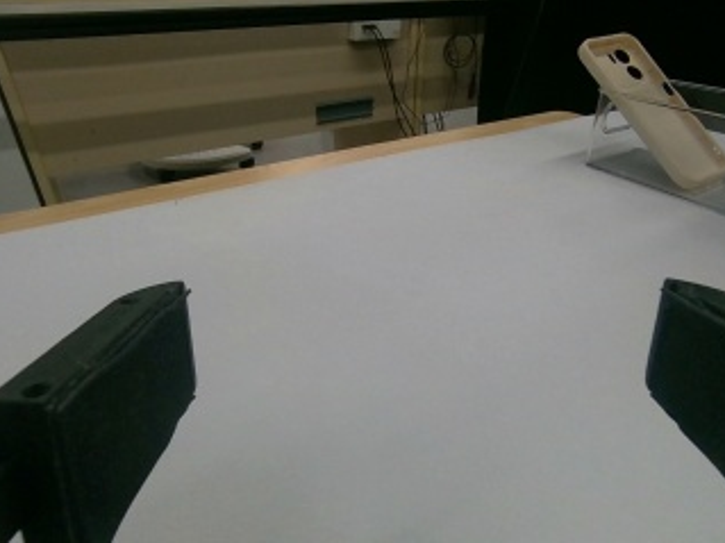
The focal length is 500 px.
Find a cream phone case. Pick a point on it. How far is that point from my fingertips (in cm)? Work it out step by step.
Where the fingertips would meet: at (408, 303), depth ≈ 11.4 cm
Cream phone case: at (689, 153), depth ≈ 44.4 cm
Forward = object depth - fingertip depth = 44.4 - 11.4 = 33.0 cm
Right of the fingertips ≈ 28.3 cm
Down from the fingertips ≈ -11.4 cm
Straight-line distance = √(forward² + right² + down²) = √(33.0² + 28.3² + (-11.4)²) = 44.9 cm
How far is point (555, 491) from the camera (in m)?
0.18
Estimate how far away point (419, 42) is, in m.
1.62
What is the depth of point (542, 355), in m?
0.25
